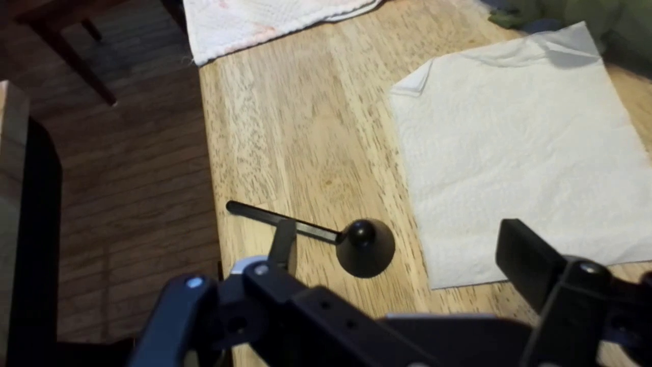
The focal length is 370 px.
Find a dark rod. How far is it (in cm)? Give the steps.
Position in the image: (238, 208)
Opposite edges: (226, 204), (337, 238)
Apparent size = sqrt((337 - 226)^2 + (238 - 204)^2) = 116 px
True size: about 7.6 cm
Distance = focal length * true size / apparent size = 370 * 7.6 / 116 = 24.2 cm
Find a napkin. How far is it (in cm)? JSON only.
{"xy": [523, 151], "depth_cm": 23.1}
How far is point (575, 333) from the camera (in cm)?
8.1
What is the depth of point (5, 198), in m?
0.331
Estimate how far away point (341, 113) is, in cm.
26.3
